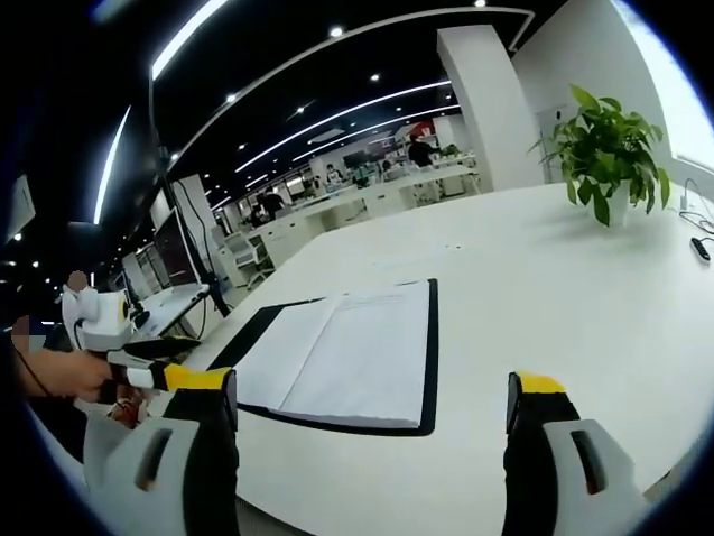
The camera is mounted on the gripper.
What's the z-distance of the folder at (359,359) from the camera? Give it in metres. approx. 0.319 m
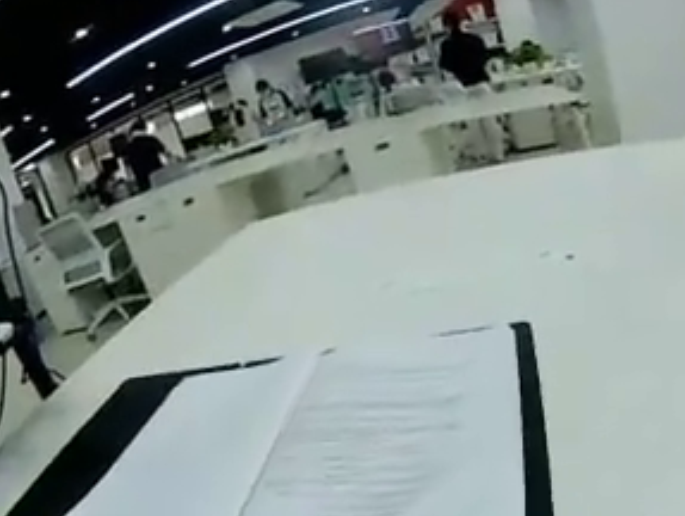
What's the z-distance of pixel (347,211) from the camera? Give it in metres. approx. 1.068 m
